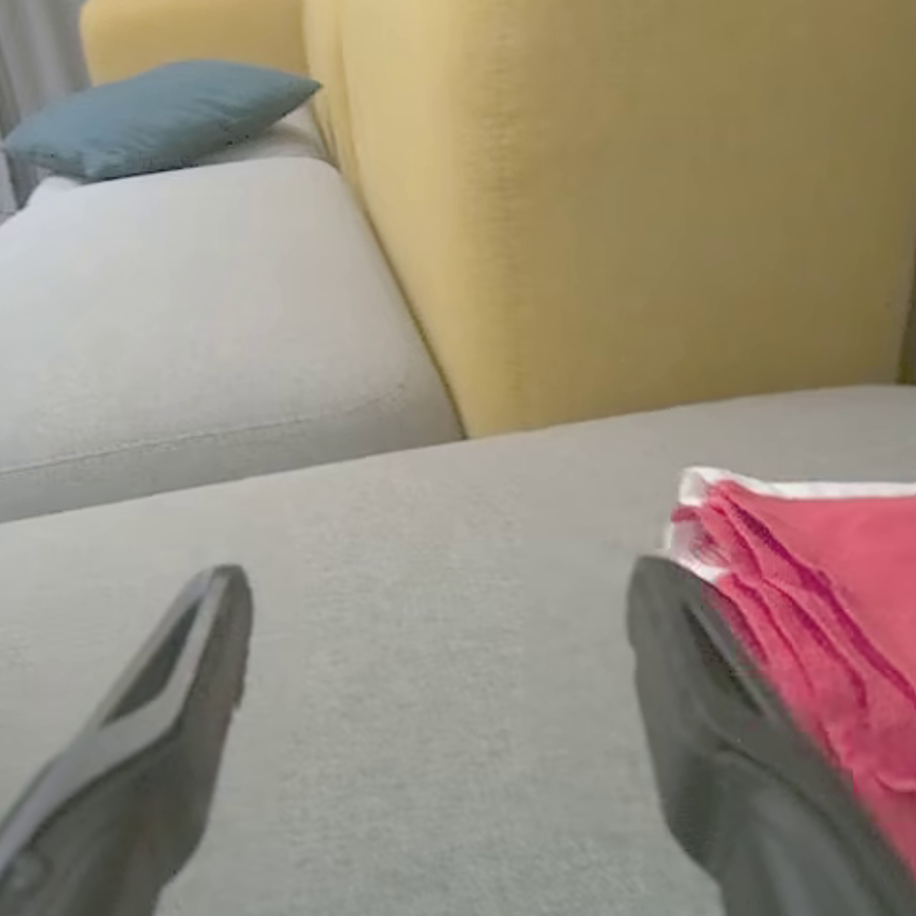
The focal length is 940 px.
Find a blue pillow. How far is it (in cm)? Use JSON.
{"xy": [168, 115], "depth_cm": 165.4}
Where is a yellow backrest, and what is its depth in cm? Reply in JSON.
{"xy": [625, 35], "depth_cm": 53.0}
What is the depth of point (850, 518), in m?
0.318
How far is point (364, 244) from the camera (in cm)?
108.2
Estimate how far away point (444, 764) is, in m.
0.298
